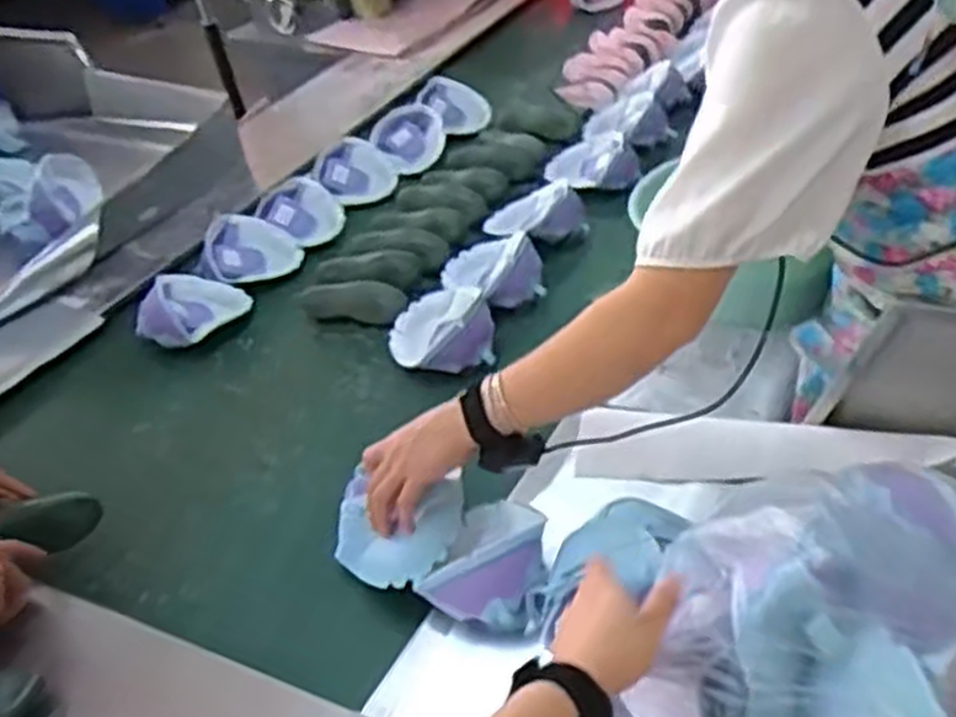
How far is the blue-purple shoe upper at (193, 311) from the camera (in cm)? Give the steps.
Opposite edges: (136, 310), (251, 310)
Physical size ≈ 17.2 cm
Size in pixels = 251 - 136 = 115 px
Focal length ≈ 920 px
Depth = focal length · physical size / size in pixels = 920 · 17.2 / 115 = 137.6 cm
